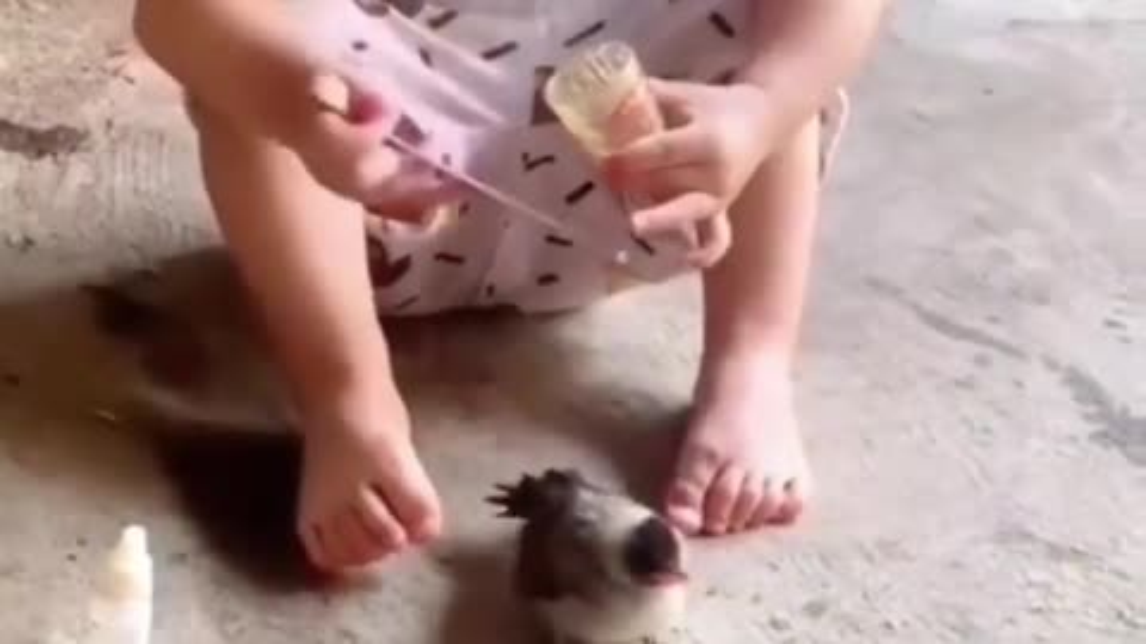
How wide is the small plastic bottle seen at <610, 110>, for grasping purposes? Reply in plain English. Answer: Maybe 4 centimeters.
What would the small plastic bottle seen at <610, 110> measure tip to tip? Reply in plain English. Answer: Around 9 centimeters, longest side.
